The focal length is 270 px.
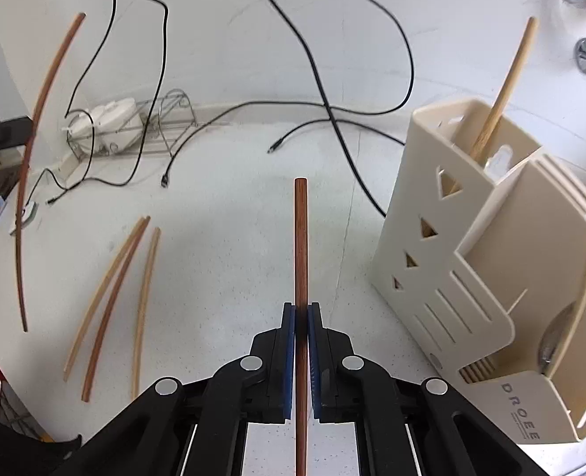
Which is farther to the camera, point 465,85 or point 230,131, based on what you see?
point 230,131

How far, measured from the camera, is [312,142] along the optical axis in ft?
1.254

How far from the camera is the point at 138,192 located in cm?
36.5

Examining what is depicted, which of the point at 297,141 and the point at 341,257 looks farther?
the point at 297,141

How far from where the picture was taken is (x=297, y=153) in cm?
36.8

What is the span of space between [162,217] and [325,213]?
0.683ft

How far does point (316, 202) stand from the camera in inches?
12.19

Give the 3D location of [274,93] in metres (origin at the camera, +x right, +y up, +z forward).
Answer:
(-0.030, 0.231, 0.391)

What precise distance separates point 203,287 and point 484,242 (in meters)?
0.245

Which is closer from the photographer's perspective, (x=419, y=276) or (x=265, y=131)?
(x=419, y=276)

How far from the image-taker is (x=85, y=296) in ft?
0.865

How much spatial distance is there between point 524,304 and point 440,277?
0.205 feet

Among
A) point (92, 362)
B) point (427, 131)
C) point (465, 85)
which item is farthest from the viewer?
point (465, 85)

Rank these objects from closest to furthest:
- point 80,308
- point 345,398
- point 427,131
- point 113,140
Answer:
point 345,398
point 427,131
point 80,308
point 113,140

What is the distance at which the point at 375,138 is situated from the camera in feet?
1.231

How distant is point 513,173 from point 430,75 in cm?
29.4

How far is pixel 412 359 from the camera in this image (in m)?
0.198

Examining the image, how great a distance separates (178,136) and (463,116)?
0.452 m

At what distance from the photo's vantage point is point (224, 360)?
0.701 feet

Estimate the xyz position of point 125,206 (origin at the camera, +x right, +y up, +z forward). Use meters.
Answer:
(-0.251, 0.049, 0.351)

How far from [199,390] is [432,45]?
16.18 inches

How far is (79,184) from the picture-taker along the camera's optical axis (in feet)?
1.361

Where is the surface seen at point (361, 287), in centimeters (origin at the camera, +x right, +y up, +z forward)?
(6.4, -4.6, 24.3)
